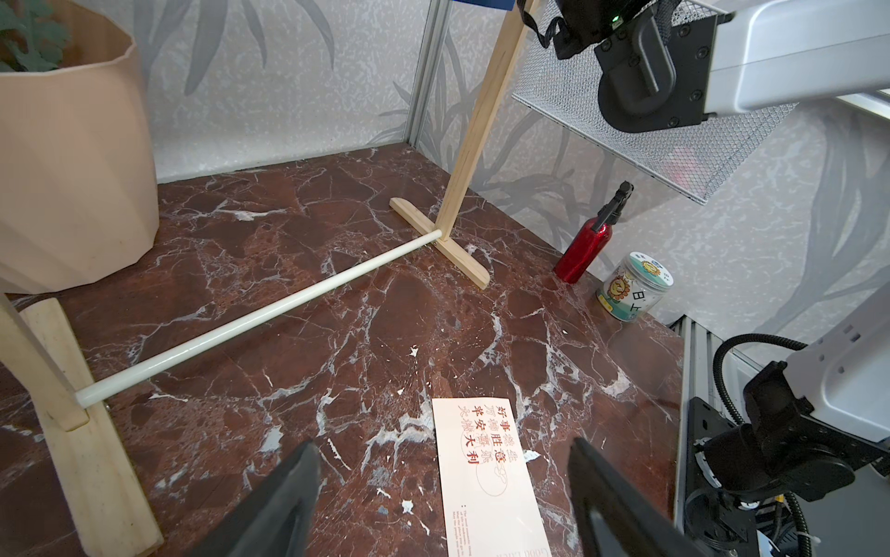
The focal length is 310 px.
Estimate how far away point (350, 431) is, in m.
0.287
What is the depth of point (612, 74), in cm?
21.6
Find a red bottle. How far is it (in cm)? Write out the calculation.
Position in the image: (607, 219)
Endpoints: (562, 280), (630, 184)
Apparent span = sqrt((630 - 562)**2 + (280 - 184)**2) = 118 px
True span ~ 18.8 cm
Depth = focal length * true span / apparent span = 310 * 18.8 / 118 = 49.4 cm
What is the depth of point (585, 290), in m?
0.574
